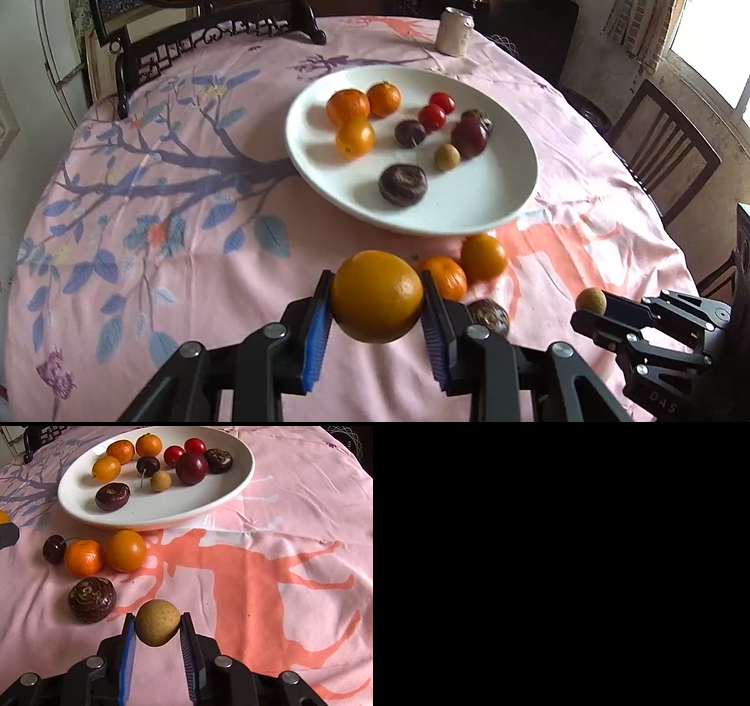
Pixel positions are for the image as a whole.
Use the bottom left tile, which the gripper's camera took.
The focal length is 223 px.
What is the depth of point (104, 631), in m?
0.172
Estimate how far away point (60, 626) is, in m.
0.179
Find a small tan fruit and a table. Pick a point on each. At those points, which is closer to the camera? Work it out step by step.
Small tan fruit: at (157, 622), depth ≈ 11.0 cm
Table: at (325, 501), depth ≈ 20.9 cm
Comparison: 11.0 < 20.9
Closer to the camera: small tan fruit
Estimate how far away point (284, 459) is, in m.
0.278
